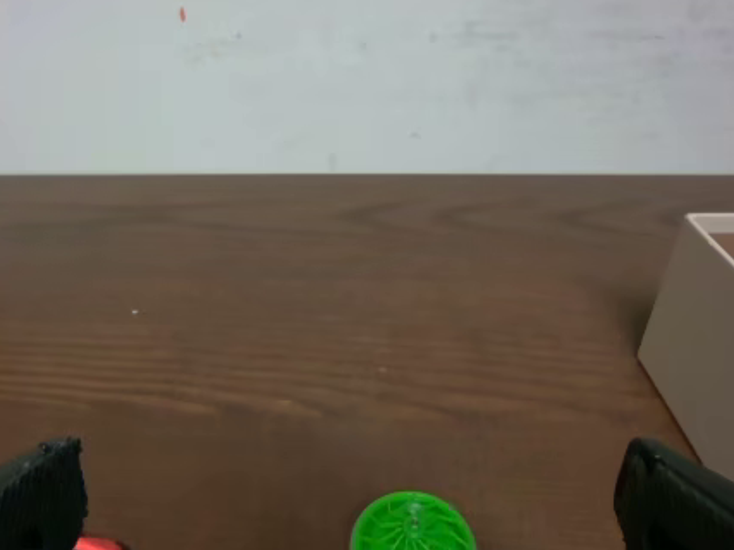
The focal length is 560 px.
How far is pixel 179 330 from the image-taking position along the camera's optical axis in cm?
38.2

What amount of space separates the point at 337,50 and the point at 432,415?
370 millimetres

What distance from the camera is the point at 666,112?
1.848ft

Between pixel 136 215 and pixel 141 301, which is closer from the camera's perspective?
pixel 141 301

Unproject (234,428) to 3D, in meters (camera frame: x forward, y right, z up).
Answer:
(0.310, -0.074, -0.086)

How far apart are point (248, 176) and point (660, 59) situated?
42.5 centimetres

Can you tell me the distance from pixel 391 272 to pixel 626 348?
6.90 inches

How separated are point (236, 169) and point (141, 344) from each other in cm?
28.6

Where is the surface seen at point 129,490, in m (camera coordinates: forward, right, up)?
(0.276, -0.120, -0.109)

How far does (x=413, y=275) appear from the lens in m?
0.441

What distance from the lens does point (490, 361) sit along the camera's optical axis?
35.9 centimetres

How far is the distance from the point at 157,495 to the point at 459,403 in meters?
0.172

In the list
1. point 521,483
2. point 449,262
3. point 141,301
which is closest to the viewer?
point 521,483

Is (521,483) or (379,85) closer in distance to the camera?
(521,483)

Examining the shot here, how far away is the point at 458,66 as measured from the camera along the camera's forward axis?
1.775ft

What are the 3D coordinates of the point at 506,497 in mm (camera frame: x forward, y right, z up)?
(277, 68, -109)

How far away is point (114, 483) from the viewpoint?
0.279 meters

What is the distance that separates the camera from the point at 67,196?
1.859 feet

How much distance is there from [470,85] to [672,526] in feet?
1.715

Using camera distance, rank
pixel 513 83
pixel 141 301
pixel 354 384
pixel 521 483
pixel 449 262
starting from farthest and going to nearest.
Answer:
1. pixel 513 83
2. pixel 449 262
3. pixel 141 301
4. pixel 354 384
5. pixel 521 483

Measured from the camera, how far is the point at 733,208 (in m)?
0.535

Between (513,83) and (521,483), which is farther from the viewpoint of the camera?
(513,83)

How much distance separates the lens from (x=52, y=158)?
599mm
